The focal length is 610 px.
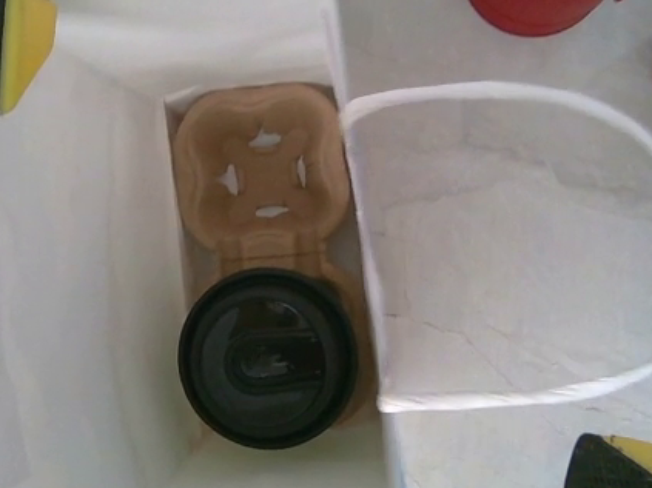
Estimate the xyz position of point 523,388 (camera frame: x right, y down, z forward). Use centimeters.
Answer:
(12.7, 9.4, 40.9)

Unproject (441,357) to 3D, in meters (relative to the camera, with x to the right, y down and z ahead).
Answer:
(0.075, 0.075, 0.410)

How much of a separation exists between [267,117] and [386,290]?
0.452 ft

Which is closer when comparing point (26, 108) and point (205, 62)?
point (26, 108)

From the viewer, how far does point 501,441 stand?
1.344 ft

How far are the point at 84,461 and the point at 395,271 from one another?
9.26 inches

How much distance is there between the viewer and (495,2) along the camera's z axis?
38.2 centimetres

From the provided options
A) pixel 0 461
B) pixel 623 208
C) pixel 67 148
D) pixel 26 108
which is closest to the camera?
pixel 0 461

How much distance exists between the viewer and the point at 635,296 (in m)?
0.41

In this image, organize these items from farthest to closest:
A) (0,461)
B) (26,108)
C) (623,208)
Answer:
(623,208) → (26,108) → (0,461)

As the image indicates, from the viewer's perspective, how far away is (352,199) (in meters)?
0.39

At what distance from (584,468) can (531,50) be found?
0.36 m

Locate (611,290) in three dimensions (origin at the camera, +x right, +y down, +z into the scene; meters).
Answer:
(0.181, 0.029, 0.407)

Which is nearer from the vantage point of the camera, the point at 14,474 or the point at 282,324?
the point at 14,474

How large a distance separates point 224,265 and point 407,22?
0.667 feet

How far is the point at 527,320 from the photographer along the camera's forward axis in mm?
409

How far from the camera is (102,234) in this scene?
0.898 ft

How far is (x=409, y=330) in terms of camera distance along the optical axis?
411 mm

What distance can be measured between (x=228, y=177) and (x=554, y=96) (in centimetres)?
21.7

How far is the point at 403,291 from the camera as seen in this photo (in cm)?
41.1

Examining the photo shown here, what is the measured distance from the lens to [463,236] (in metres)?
0.41

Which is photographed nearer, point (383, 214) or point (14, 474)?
point (14, 474)

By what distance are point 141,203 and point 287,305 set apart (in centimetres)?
10.1
